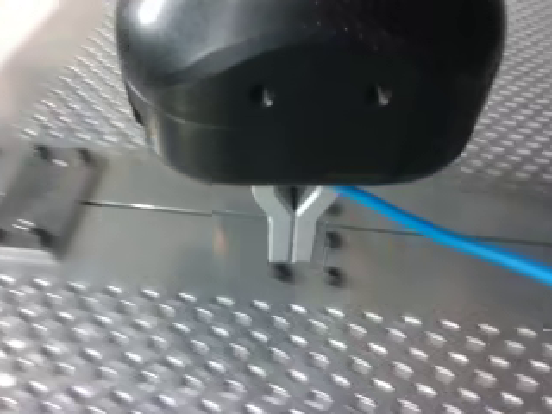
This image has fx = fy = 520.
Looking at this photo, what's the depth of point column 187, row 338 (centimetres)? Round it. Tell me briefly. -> The range from the camera to point column 187, row 338 is 26 cm.
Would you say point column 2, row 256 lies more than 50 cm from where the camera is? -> no
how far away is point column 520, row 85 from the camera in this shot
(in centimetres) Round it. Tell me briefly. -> The camera is separated from point column 520, row 85 by 49 cm.
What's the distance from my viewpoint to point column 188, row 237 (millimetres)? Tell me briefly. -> The distance between the lens and point column 188, row 237 is 316 mm.
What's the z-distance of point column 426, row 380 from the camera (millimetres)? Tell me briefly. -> Looking through the camera, point column 426, row 380 is about 254 mm away.
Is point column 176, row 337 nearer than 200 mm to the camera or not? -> no
